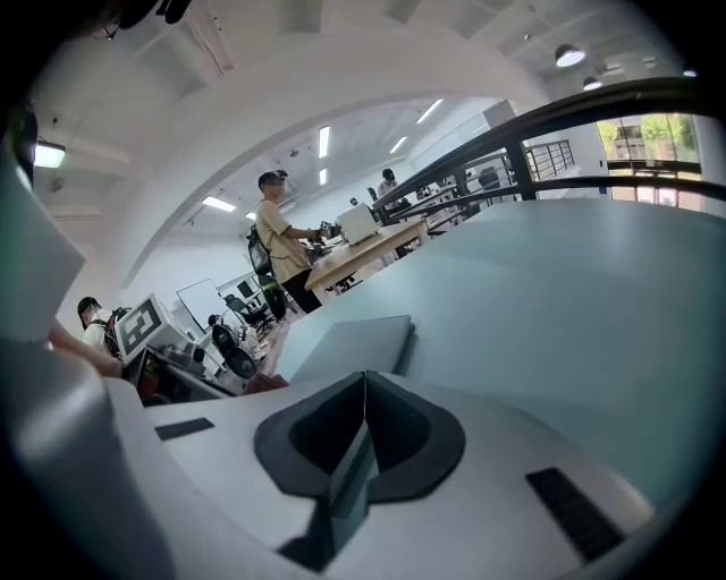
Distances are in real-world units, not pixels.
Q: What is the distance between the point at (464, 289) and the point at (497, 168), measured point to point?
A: around 367.0 centimetres
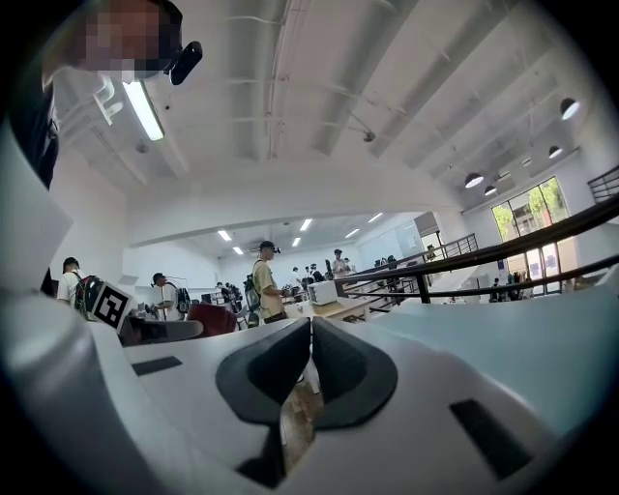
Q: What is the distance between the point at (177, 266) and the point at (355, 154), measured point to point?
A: around 568.3 centimetres
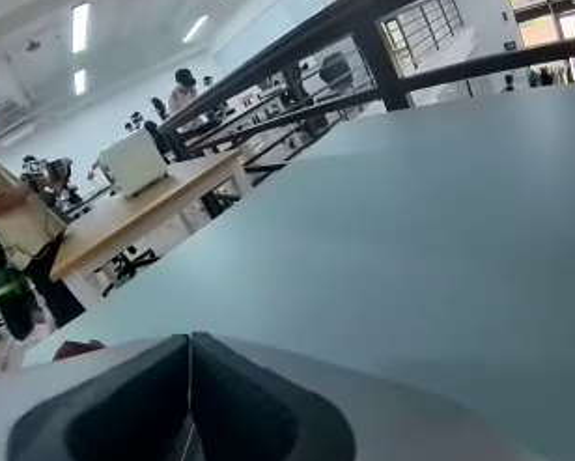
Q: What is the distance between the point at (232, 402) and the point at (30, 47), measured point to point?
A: around 402.9 centimetres
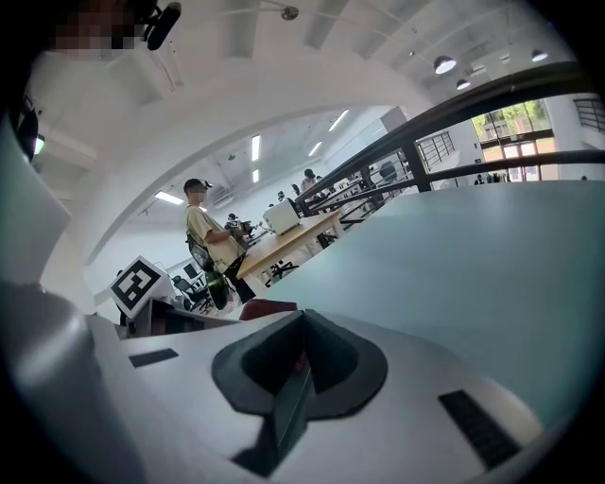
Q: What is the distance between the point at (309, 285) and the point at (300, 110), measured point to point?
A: around 245.1 centimetres
